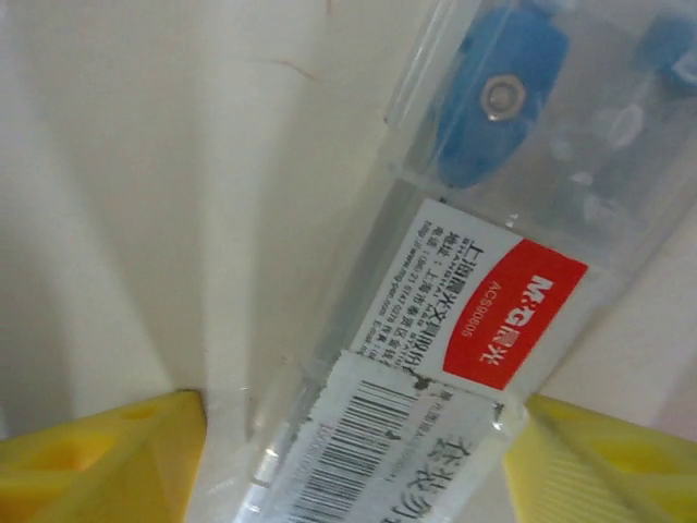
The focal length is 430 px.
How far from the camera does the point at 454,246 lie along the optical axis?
0.240 ft

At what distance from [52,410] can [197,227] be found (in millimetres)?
57

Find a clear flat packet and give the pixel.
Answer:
(468, 316)

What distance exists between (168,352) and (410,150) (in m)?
0.062

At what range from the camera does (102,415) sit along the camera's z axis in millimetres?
78

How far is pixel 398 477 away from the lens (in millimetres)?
92

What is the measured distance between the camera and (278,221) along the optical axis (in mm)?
76

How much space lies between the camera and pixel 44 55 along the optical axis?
0.065 metres

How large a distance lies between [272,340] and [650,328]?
7.7cm

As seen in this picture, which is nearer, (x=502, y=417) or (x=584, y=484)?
(x=584, y=484)

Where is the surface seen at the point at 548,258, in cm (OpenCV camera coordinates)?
(3.5, 0.0, 7.4)

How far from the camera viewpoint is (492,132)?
0.070 metres

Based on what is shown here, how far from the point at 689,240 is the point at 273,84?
8.0 cm

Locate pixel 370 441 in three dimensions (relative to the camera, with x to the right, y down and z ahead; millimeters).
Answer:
(5, 38, 88)

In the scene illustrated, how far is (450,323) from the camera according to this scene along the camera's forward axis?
7.8 centimetres

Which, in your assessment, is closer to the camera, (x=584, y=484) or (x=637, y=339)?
(x=584, y=484)

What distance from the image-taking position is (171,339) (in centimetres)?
8.6
